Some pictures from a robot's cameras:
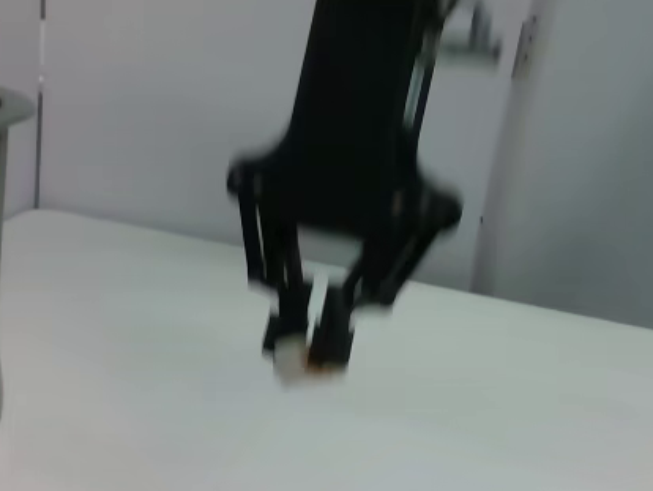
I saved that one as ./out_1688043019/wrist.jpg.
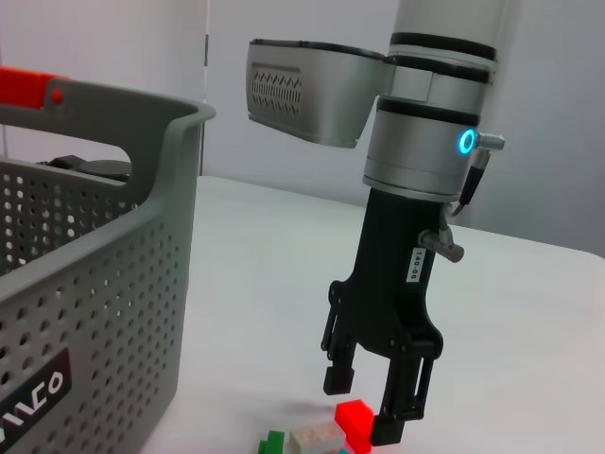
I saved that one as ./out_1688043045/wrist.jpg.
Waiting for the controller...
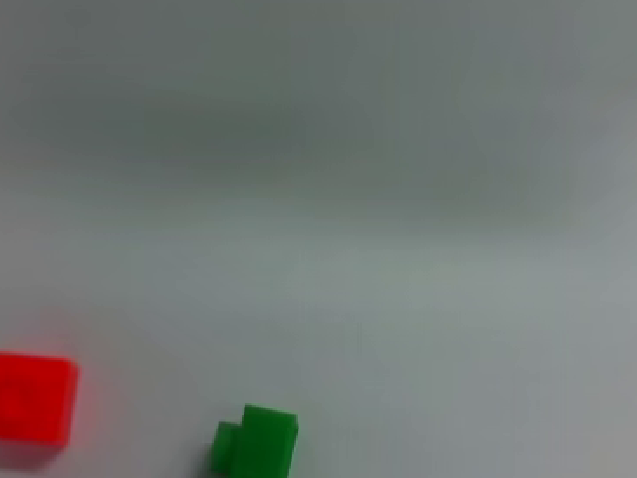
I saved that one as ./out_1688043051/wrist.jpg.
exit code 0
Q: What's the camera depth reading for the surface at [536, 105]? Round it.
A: The depth is 22 centimetres.
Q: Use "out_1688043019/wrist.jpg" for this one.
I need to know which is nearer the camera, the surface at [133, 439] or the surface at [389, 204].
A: It looks like the surface at [389, 204] is nearer.
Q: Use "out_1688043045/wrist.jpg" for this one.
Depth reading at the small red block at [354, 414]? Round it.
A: The small red block at [354, 414] sits about 37 centimetres away.
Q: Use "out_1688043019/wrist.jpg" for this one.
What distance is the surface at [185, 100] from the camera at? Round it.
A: Approximately 83 centimetres.
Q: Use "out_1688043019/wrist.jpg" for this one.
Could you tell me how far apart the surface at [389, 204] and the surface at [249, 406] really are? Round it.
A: It's about 27 centimetres.
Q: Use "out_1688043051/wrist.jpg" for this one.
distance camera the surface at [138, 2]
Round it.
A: It's about 23 centimetres away.
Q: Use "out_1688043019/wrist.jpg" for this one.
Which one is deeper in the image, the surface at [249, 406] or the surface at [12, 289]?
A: Probably the surface at [12, 289].
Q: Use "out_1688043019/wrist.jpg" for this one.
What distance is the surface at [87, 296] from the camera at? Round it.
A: Its depth is about 68 centimetres.
